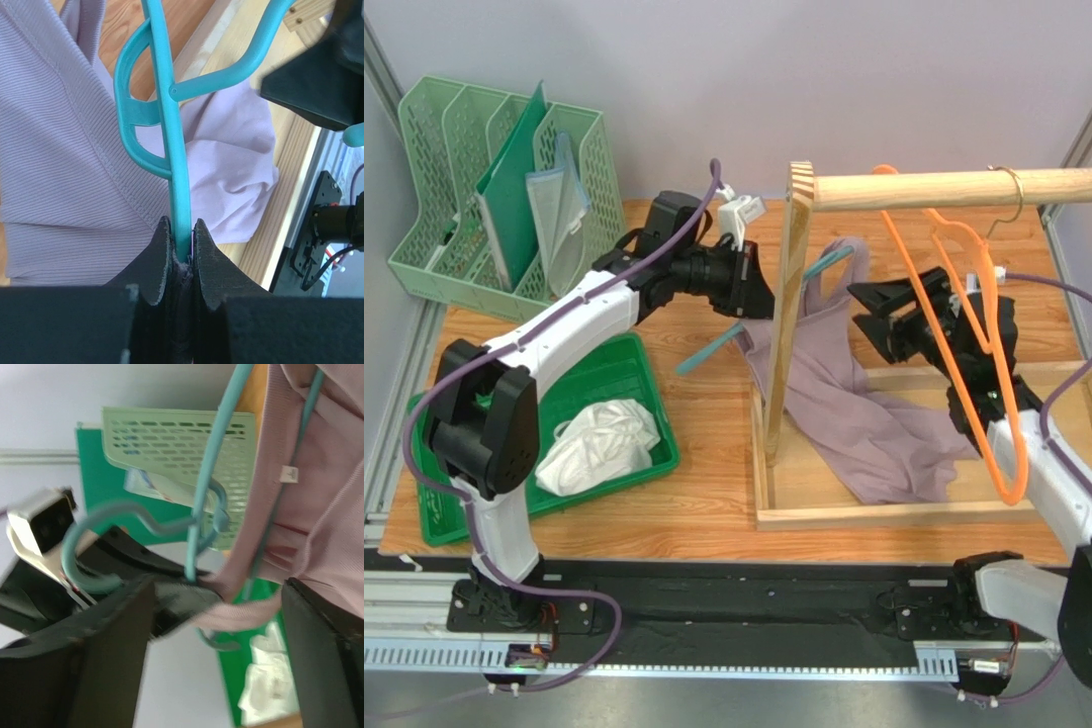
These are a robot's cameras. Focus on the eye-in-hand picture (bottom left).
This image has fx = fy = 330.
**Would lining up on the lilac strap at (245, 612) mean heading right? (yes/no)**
yes

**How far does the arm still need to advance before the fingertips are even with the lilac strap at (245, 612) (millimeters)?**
44 millimeters forward.

